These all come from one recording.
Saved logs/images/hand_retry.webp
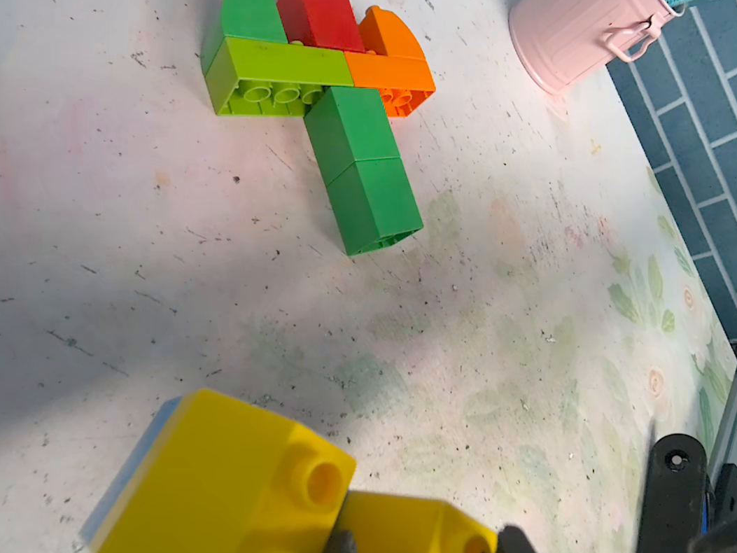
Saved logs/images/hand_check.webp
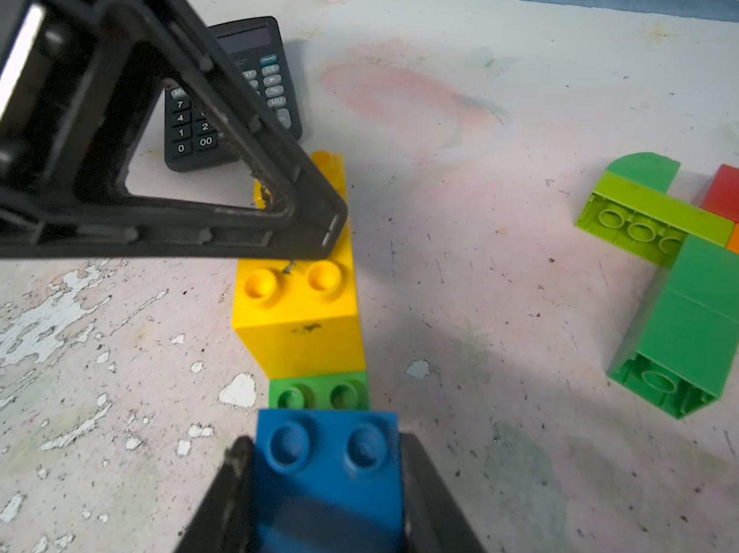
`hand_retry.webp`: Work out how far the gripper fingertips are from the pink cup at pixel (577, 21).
41.1 cm in a straight line.
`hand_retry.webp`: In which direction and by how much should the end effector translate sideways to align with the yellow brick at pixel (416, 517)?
Roughly 0.2 cm to the left.
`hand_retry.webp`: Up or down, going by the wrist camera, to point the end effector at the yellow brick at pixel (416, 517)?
Should be up.
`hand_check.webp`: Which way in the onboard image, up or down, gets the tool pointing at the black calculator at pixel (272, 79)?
Should be up.
